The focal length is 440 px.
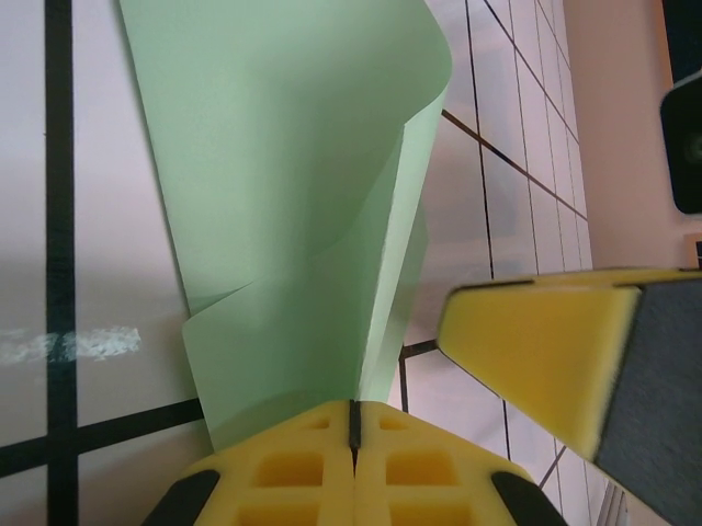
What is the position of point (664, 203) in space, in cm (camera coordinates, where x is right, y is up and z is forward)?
(40.2, 8.0, 54.8)

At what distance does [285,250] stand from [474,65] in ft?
0.643

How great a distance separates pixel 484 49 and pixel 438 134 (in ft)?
0.356

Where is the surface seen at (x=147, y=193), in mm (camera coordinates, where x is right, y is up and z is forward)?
(-36, 13, 78)

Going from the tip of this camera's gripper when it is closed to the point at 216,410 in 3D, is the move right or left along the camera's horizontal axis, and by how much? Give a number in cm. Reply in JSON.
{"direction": "left", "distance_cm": 2.7}

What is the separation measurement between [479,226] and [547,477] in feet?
0.576

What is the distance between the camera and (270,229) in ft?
0.317

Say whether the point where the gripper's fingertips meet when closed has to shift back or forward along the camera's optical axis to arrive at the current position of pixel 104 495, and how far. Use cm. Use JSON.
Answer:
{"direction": "back", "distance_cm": 2.7}

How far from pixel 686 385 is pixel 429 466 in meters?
0.055

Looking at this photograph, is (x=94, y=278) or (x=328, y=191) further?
(x=328, y=191)

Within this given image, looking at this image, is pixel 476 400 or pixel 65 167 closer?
pixel 65 167

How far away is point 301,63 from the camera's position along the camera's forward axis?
0.105m

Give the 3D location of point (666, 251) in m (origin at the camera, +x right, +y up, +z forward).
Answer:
(0.402, 0.018, 0.544)

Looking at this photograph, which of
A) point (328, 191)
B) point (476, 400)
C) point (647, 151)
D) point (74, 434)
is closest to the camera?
point (74, 434)

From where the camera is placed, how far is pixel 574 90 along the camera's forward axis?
23.90 inches

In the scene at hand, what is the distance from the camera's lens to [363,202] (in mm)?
112

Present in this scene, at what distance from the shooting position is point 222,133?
8.9 cm

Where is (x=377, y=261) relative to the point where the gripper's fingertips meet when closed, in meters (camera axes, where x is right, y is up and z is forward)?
(0.006, 0.035, 0.011)

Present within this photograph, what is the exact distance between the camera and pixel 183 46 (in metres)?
0.086

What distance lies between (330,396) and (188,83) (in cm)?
7.5

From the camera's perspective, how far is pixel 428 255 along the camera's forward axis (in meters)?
0.168

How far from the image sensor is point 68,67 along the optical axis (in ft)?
0.227

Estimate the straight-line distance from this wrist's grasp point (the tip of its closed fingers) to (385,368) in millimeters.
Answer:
40

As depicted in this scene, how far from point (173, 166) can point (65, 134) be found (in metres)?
0.018

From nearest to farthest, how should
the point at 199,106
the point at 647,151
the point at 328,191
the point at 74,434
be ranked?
the point at 74,434
the point at 199,106
the point at 328,191
the point at 647,151

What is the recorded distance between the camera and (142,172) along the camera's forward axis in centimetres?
7.8

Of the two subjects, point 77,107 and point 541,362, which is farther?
point 541,362
